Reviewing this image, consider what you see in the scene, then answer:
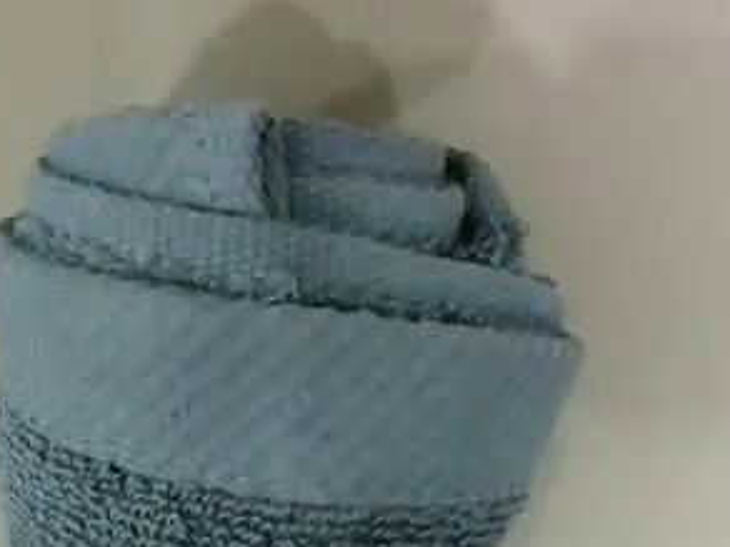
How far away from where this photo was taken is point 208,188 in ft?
0.306

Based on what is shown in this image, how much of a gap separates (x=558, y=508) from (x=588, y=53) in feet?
0.281

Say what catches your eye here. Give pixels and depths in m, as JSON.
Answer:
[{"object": "grey towel", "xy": [273, 545], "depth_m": 0.091}]

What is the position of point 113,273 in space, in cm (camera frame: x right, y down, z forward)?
(-2.6, 0.0, 9.1)

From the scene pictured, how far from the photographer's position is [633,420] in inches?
6.53

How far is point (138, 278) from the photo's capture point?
0.294ft

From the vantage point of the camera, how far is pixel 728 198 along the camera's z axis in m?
0.156

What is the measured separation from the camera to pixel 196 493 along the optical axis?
9.0 cm

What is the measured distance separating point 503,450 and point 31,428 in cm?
5.3

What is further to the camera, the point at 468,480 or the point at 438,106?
the point at 438,106

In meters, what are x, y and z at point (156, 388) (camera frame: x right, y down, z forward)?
(-0.021, 0.011, 0.089)

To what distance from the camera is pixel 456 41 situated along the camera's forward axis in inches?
6.11

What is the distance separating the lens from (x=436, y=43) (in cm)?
15.6

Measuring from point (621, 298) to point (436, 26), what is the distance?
5.8 centimetres

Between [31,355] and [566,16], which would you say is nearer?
[31,355]

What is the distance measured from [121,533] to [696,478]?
4.68 inches

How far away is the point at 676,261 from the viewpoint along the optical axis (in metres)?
0.159
